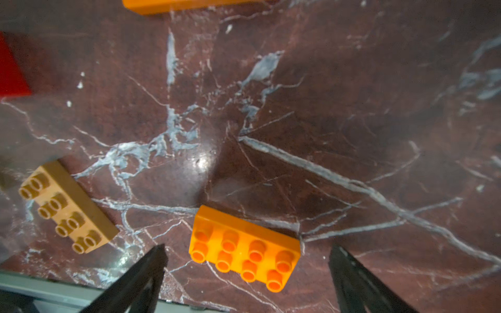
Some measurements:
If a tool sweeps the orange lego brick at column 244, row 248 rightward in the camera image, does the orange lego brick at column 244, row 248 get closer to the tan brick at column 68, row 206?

no

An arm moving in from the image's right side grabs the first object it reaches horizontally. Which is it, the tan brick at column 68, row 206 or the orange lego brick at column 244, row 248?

the orange lego brick

